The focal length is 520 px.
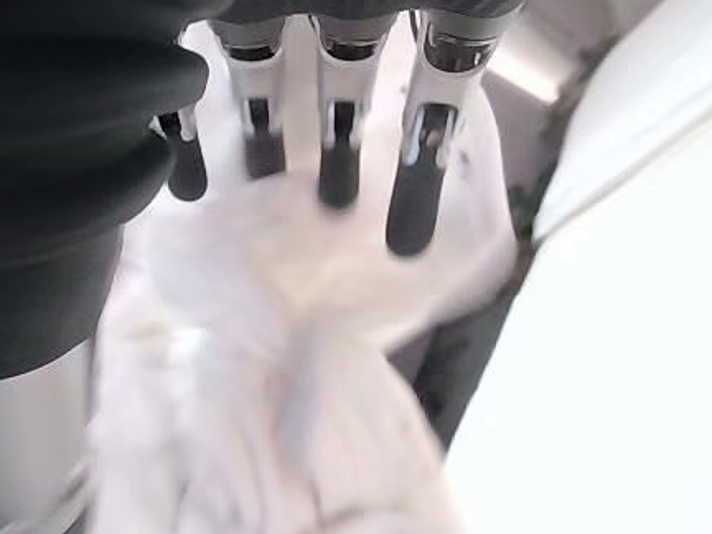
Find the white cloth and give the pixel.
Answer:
(297, 341)

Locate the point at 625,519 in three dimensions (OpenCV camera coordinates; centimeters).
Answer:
(33.2, 31.7, 70.6)

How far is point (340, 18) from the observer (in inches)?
4.26

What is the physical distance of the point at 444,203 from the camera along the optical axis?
0.14 meters

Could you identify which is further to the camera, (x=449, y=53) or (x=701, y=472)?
(x=701, y=472)

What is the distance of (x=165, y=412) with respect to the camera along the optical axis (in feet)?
0.41

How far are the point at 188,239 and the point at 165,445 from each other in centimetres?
5.1

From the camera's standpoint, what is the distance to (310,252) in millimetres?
130

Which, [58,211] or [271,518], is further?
[271,518]

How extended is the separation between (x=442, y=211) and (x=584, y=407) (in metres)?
0.85

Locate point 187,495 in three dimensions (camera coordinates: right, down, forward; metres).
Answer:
(-0.040, 0.054, 0.120)

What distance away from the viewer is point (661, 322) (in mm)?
817

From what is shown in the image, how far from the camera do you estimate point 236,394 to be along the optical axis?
0.12 metres

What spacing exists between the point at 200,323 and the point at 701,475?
0.69m

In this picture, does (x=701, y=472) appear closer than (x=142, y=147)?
No

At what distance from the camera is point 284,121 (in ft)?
0.50

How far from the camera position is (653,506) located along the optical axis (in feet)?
2.22

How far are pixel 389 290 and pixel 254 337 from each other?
36 millimetres
